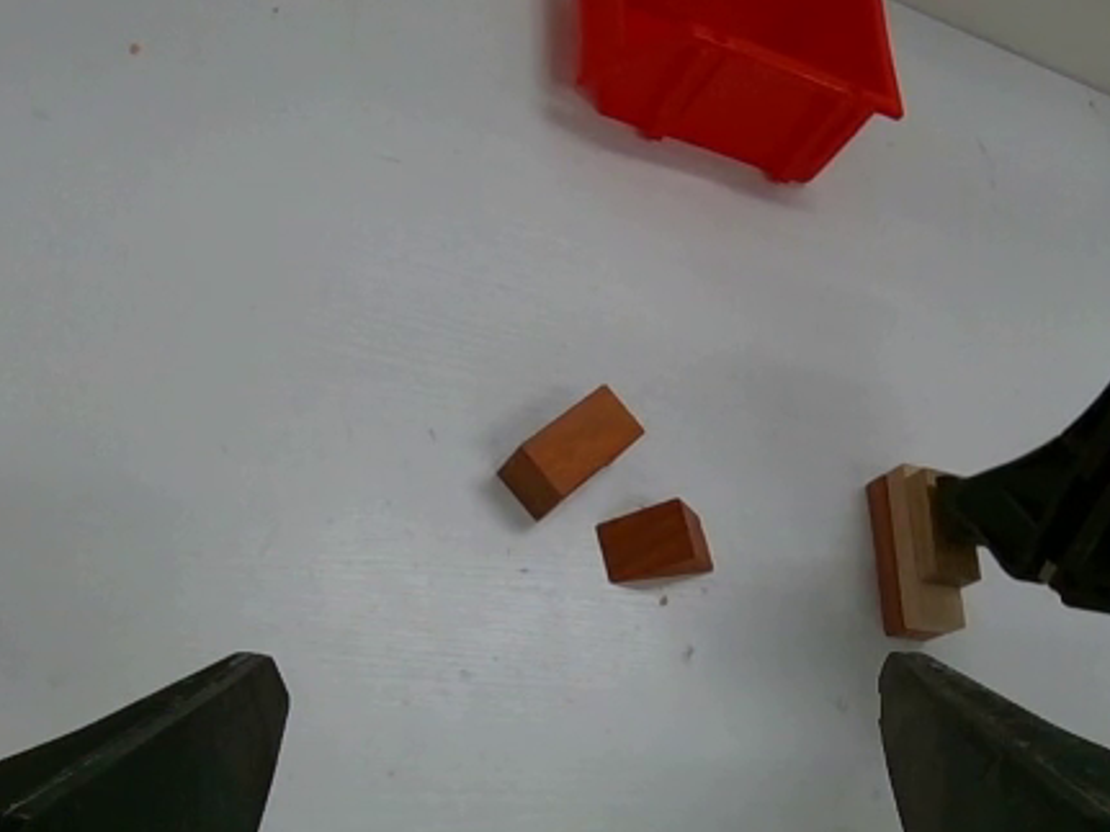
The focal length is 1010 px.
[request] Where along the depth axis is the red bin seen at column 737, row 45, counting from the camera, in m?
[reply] 0.514
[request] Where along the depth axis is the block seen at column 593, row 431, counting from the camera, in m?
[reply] 0.451
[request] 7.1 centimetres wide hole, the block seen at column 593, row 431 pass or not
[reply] Yes
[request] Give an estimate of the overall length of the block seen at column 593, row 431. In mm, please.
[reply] 65
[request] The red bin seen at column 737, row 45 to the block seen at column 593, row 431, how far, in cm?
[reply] 22.9
